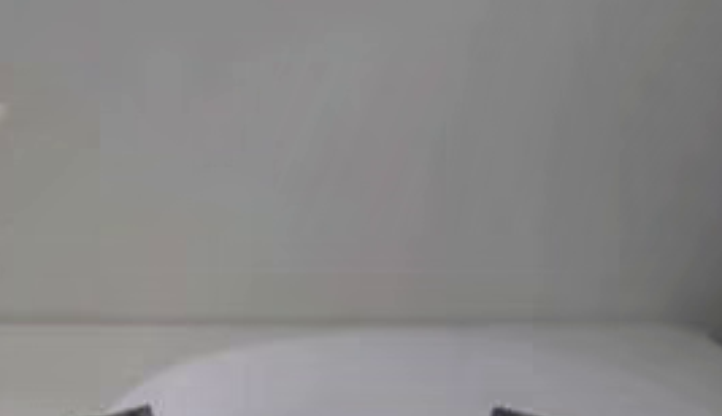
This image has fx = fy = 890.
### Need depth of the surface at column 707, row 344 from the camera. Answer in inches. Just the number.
28.1

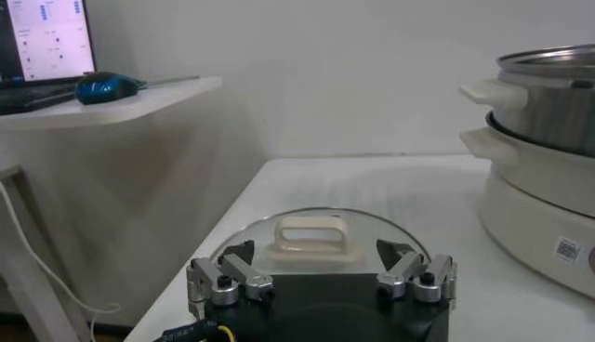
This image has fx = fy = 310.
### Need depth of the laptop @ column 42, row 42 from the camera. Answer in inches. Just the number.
25.8

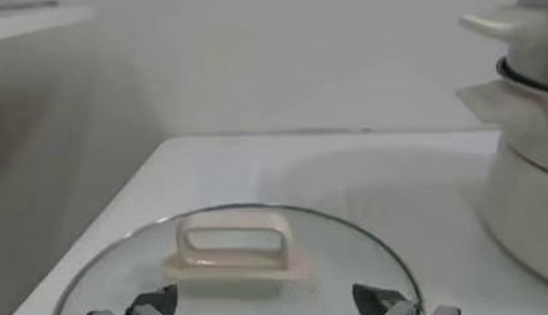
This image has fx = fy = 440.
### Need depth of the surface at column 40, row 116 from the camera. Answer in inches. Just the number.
28.1

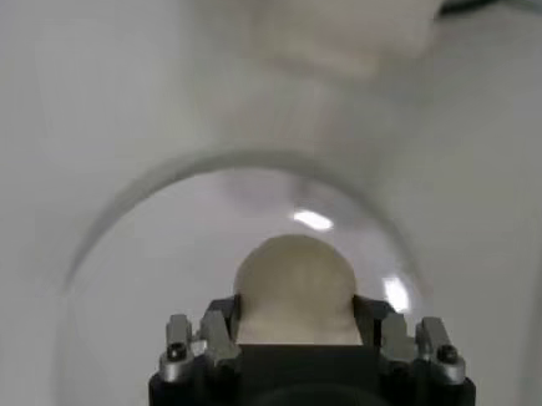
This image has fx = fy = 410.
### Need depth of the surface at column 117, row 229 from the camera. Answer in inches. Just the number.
13.6

